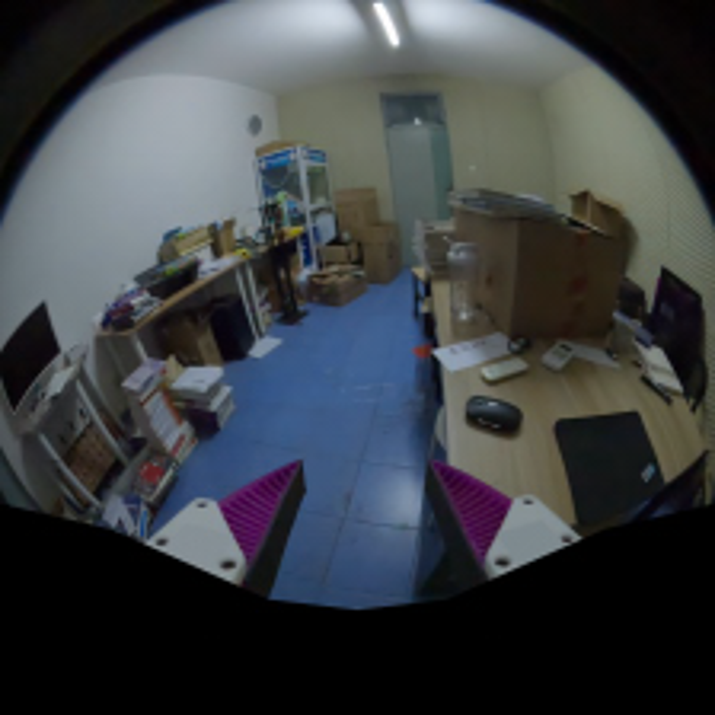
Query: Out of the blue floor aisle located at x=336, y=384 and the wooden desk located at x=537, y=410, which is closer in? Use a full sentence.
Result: Measured from the camera, the closer of the blue floor aisle located at x=336, y=384 and the wooden desk located at x=537, y=410 is the wooden desk.
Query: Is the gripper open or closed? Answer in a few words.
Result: It is open.
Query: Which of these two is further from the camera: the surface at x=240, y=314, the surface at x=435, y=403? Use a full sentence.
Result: From the camera's viewpoint, the farther of the surface at x=240, y=314 and the surface at x=435, y=403 is the surface at x=240, y=314.
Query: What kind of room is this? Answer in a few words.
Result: A cluttered office or workroom.
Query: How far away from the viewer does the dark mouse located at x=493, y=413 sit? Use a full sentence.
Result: The distance between the lens and the dark mouse located at x=493, y=413 is 1.4 ft.
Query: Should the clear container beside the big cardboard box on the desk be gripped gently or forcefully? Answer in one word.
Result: Gently
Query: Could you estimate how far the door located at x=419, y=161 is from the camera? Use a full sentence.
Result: From the look of it, the door located at x=419, y=161 is 10.0 ft from the camera.
